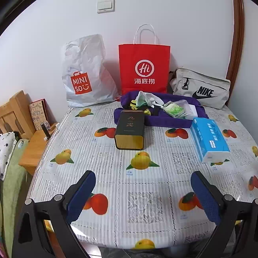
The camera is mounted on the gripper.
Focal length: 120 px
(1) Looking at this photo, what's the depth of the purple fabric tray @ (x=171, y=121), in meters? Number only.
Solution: 0.42
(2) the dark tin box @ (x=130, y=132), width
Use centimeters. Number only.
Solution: 8
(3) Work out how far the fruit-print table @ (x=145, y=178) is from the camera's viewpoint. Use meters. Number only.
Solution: 0.29
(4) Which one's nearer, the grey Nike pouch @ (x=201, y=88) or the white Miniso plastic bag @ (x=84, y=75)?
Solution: white Miniso plastic bag
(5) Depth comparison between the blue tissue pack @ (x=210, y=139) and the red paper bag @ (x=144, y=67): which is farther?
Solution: red paper bag
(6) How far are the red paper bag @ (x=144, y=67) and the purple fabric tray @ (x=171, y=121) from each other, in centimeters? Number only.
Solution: 28
